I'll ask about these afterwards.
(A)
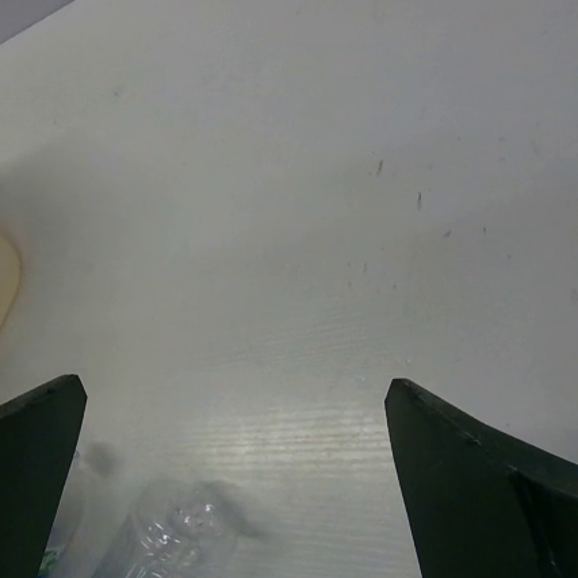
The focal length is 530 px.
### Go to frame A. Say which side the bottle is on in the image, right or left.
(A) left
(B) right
A

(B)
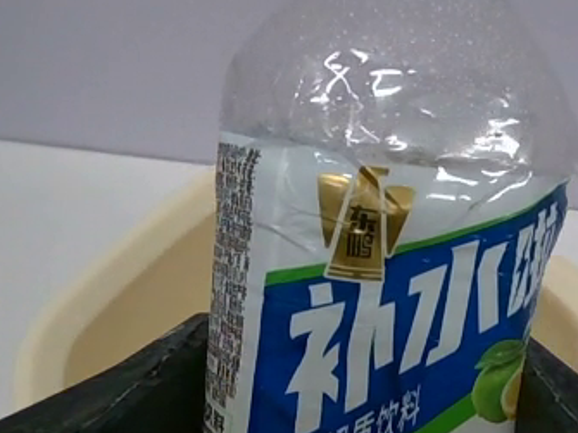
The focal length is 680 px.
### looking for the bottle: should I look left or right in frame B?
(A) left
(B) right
B

